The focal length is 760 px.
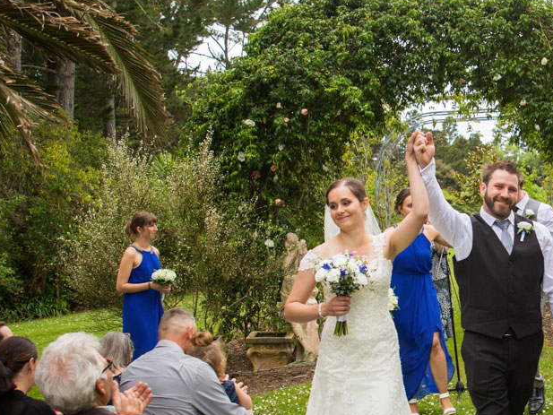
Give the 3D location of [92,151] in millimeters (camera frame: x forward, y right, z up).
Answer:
(23070, -4988, 1495)

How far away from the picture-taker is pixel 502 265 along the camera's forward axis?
163 inches

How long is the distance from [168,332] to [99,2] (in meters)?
2.33

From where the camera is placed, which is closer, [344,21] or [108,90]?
[344,21]

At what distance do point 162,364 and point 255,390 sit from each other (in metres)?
5.20

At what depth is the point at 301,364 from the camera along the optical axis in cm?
1021

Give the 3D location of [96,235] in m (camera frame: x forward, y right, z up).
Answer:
(11.31, -2.44, -0.42)

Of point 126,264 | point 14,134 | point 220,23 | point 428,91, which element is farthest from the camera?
point 220,23

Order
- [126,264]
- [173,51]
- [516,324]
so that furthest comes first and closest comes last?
[173,51], [126,264], [516,324]

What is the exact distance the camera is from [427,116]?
38.0ft

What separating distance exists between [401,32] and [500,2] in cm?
135

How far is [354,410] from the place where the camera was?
14.2 ft

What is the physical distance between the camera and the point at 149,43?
24.7 m

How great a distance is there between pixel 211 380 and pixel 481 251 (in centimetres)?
165

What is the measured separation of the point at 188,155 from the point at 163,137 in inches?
201

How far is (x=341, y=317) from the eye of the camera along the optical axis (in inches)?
177

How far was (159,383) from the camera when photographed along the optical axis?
413 centimetres

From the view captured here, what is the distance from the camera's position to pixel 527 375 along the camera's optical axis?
417 centimetres

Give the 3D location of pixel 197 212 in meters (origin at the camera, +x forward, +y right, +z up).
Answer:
(10.39, -0.98, -0.09)

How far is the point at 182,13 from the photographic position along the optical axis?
2514 cm

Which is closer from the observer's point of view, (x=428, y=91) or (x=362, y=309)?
(x=362, y=309)

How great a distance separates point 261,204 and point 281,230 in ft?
1.49

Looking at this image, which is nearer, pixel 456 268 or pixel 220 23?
pixel 456 268
